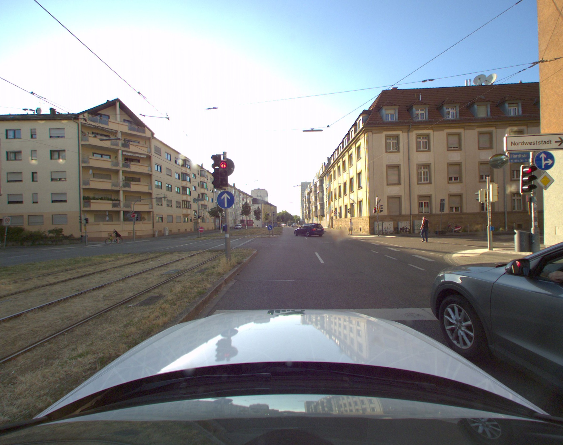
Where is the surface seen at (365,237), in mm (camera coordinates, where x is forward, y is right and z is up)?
(22085, 8214, -1421)

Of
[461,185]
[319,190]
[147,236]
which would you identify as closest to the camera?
[461,185]

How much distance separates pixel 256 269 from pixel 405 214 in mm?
22375

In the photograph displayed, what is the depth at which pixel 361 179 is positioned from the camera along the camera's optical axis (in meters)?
27.0

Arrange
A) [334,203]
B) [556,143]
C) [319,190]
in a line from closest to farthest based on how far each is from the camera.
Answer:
[556,143] < [334,203] < [319,190]

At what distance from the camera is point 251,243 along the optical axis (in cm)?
1724

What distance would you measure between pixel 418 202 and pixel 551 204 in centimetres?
1742

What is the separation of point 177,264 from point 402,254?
9553 mm

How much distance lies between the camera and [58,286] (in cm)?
581

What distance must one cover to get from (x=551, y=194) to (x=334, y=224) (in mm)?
33623

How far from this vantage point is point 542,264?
2133 millimetres

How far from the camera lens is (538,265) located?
2.14 m

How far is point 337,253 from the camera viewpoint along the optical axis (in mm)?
11182

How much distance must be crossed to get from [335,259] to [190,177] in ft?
156

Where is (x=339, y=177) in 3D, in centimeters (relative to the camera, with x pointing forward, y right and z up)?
(3742, 961, 727)

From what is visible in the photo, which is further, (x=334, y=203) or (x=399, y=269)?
(x=334, y=203)

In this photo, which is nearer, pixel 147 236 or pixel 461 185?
pixel 461 185

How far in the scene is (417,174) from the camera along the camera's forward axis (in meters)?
24.7

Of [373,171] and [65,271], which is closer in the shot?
[65,271]

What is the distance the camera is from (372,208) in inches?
980

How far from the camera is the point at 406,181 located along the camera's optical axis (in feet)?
81.1

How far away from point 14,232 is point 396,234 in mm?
43104

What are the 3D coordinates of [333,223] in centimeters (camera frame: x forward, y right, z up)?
(4273, 979, -16)
